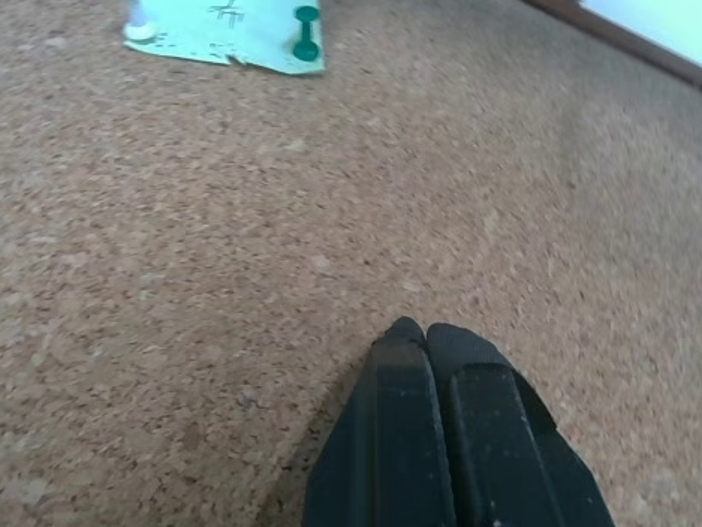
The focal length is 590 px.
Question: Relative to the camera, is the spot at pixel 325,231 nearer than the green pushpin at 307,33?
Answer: yes

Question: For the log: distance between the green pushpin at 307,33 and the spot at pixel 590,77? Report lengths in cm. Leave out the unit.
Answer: 10.5

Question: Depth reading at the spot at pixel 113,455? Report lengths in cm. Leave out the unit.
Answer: 8.2

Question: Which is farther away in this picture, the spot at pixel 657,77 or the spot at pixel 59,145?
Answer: spot at pixel 657,77

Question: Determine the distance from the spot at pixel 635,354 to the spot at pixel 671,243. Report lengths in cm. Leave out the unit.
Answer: 4.6

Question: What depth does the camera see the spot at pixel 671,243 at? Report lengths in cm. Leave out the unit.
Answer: 15.2

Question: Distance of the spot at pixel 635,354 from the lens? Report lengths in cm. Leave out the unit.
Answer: 12.1

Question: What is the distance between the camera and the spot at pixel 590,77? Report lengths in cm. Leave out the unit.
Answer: 20.8

